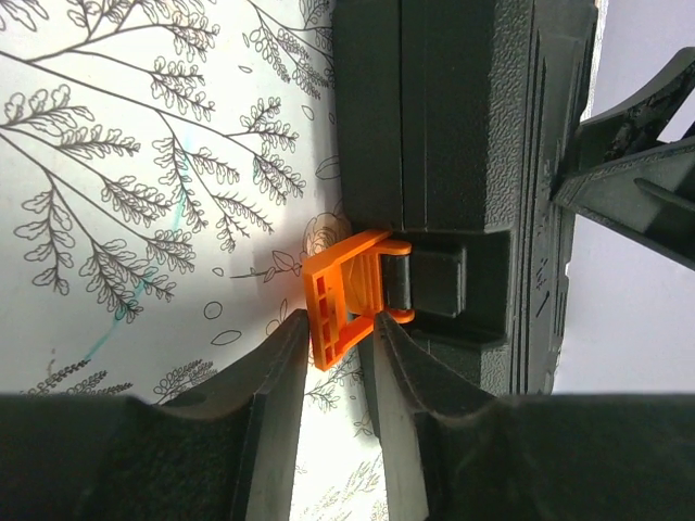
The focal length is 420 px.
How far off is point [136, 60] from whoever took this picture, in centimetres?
Approximately 9.8 centimetres
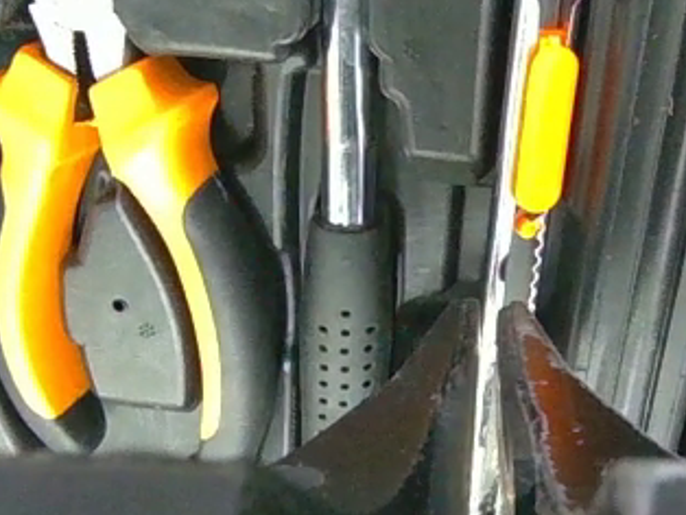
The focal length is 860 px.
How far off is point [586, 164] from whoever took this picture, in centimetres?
Approximately 13.9 centimetres
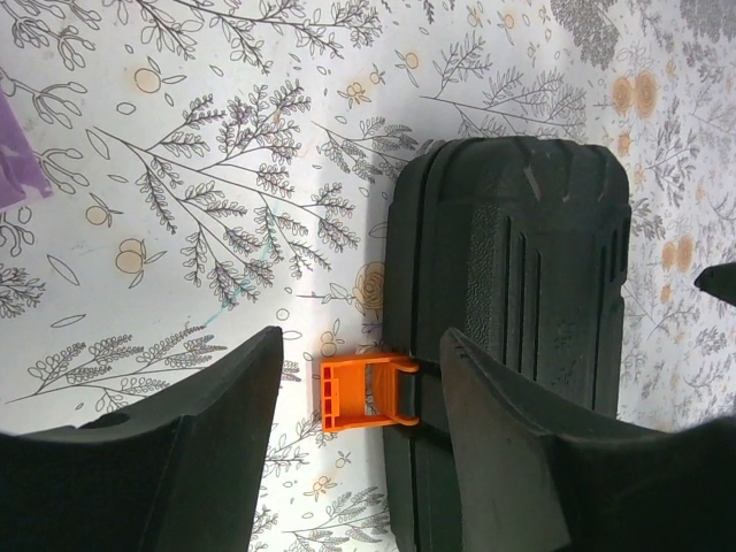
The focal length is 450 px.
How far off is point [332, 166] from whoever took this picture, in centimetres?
Approximately 21.8 centimetres
